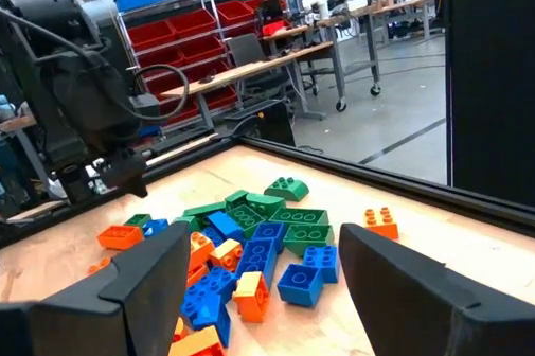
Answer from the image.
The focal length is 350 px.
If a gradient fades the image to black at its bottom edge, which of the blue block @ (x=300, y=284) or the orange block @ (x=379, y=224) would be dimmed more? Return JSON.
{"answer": "the blue block"}
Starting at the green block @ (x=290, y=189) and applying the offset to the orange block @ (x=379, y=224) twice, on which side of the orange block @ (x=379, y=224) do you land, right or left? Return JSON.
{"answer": "right"}
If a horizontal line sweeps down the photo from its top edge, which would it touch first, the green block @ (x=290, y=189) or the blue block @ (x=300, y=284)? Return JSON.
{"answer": "the green block"}
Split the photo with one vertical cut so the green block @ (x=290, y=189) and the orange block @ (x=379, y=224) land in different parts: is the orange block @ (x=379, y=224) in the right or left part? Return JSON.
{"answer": "right"}
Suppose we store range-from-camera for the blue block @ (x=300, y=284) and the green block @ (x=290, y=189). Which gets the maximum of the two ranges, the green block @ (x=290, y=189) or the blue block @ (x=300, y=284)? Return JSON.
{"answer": "the green block"}
